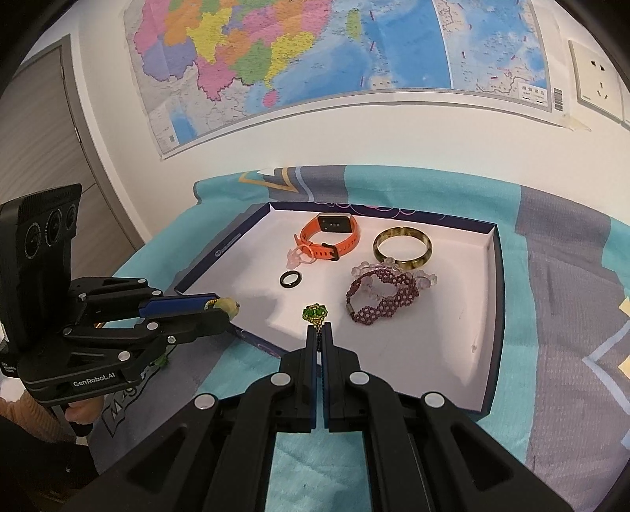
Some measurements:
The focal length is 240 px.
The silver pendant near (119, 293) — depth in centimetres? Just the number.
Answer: no silver pendant in view
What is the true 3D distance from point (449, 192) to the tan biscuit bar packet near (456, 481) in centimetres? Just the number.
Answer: not in this picture
how far away is point (482, 99) from the camera in this shot
Give it in centimetres. Just the number.
Answer: 17.7
Is there a watch in this image? Answer yes or no.
Answer: yes
Depth to the tray near (494, 315), please. Give it in centimetres. Just the number.
Answer: 14.5
Quick one: depth of point (164, 188) in centimetres? Just the number.
Answer: 71.5
